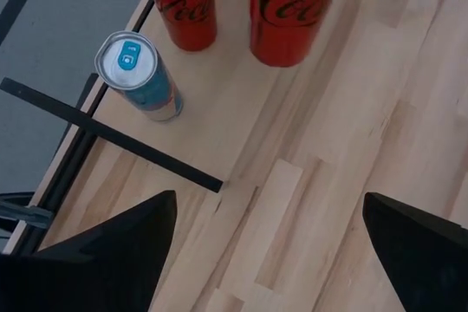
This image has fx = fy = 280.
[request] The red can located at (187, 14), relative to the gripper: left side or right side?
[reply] Left.
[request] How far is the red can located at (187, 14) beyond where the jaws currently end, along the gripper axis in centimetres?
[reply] 22.7 cm.
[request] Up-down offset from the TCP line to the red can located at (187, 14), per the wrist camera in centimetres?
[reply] Up: 9.8 cm.
